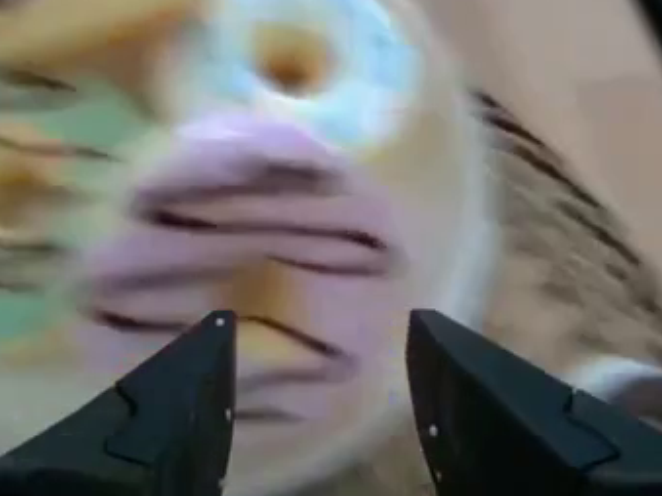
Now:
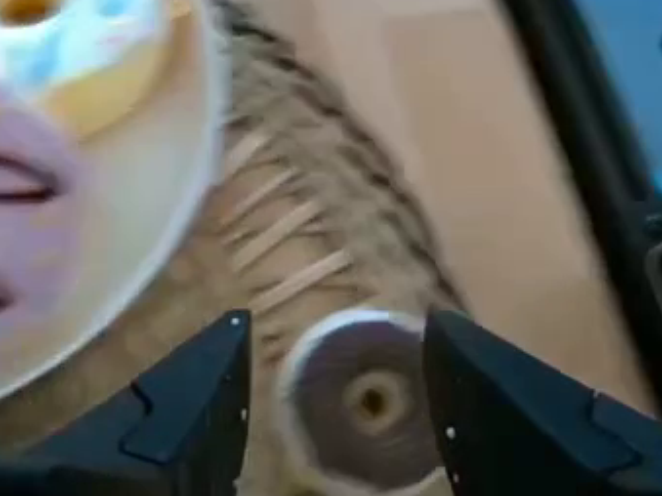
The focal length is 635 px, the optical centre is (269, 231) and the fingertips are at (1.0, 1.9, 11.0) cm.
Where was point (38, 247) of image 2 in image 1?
[375, 316]
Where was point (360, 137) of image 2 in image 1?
[579, 195]
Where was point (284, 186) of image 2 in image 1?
[515, 241]
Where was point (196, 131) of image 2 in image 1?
[463, 196]
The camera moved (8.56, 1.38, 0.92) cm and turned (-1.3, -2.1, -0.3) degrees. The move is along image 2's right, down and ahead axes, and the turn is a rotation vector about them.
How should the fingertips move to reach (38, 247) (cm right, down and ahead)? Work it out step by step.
In image 1: (375, 316)
Lens distortion: small
Corrected for the turn = (375, 316) rotated by (1.3, 2.1, 0.3) degrees = (398, 303)
Shift in x = 398 - 38 = 360 px
Pixels from centre = 398 - 269 = 129 px
Depth = (focal length · move right - pixels from centre · move ahead) / shift = (635 · 8.56 - 129 · 0.92) / 360 = (5435.6 - 118.68) / 360 = 5316.92 / 360 = 14.8 cm
Right of the camera = (x - centre x) · depth / focal length = (38 - 269) · 14.8 / 635 = -5.4 cm
Down from the camera = (y - centre y) · depth / focal length = (247 - 231) · 14.8 / 635 = 0.4 cm
Offset = (right, down, depth) - fingertips = (-5.4, 0.4, 14.8) - (1.0, 1.9, 11.0) = (-6.4, -1.5, 3.8) cm
Is that point where the fingertips would close? no
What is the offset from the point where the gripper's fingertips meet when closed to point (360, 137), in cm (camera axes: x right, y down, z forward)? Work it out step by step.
In image 1: (579, 195)
Lens distortion: small
Corrected for the turn = (579, 195) rotated by (1.3, 2.1, 0.3) degrees = (609, 181)
Shift in x = 609 - 360 = 249 px
Pixels from centre = 609 - 269 = 340 px
Depth = (focal length · move right - pixels from centre · move ahead) / shift = (635 · 8.56 - 340 · 0.92) / 249 = (5435.6 - 312.8) / 249 = 5122.8 / 249 = 20.6 cm
Right of the camera = (x - centre x) · depth / focal length = (360 - 269) · 20.6 / 635 = 3.0 cm
Down from the camera = (y - centre y) · depth / focal length = (137 - 231) · 20.6 / 635 = -3.0 cm
Offset = (right, down, depth) - fingertips = (3.0, -3.0, 20.6) - (1.0, 1.9, 11.0) = (2.0, -4.9, 9.6) cm
Is that point where the fingertips would close? no
